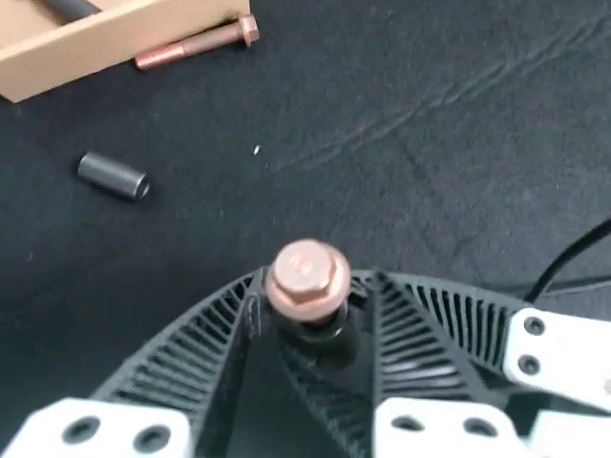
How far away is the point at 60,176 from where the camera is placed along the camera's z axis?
0.816 feet

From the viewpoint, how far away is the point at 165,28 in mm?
247

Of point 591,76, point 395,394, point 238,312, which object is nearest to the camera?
point 395,394

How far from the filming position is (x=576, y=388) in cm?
10.5

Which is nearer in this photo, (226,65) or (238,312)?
(238,312)

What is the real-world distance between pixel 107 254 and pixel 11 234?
0.179 feet

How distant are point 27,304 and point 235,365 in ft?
0.63

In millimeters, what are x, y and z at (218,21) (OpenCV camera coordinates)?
(-53, -125, 261)

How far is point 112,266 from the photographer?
24.2 cm

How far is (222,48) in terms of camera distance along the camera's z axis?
26.6 centimetres

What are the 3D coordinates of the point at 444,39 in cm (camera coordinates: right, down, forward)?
(8.7, -12.0, 27.4)

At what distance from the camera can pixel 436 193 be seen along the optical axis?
0.26 meters

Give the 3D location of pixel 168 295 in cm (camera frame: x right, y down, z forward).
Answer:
(-7.7, 3.7, 24.1)

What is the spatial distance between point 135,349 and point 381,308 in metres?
0.18

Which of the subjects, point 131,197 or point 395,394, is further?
point 131,197

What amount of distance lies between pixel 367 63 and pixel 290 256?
0.649 ft

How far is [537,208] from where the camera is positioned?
25.9 cm

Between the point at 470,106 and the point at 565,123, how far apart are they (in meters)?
0.06

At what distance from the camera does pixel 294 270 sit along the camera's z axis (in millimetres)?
108

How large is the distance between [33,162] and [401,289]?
9.22 inches

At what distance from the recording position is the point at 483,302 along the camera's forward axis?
0.13 metres

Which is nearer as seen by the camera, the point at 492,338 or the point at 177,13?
the point at 492,338

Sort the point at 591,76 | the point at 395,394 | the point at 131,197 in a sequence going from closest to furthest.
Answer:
the point at 395,394 → the point at 131,197 → the point at 591,76
